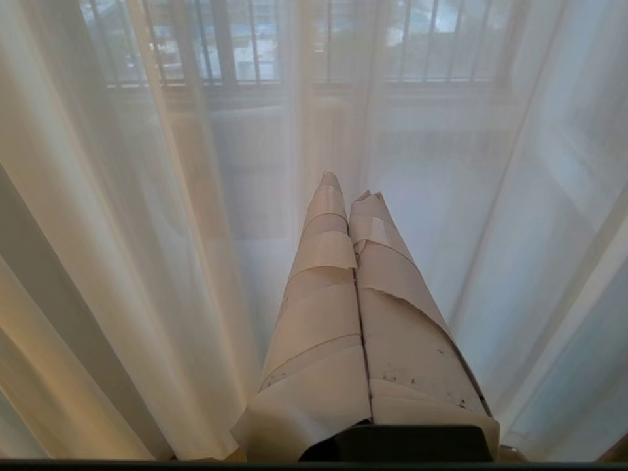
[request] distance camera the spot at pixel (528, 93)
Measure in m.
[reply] Its depth is about 0.583m.
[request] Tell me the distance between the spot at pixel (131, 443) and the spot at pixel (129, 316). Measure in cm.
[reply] Straight line: 40.8cm.
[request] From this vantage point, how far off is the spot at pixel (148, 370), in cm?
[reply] Estimated at 90.8cm.
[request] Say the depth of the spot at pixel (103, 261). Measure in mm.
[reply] Roughly 721mm from the viewpoint.
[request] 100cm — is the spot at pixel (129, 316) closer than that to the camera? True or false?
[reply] True
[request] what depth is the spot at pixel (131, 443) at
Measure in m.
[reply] Estimated at 1.002m.
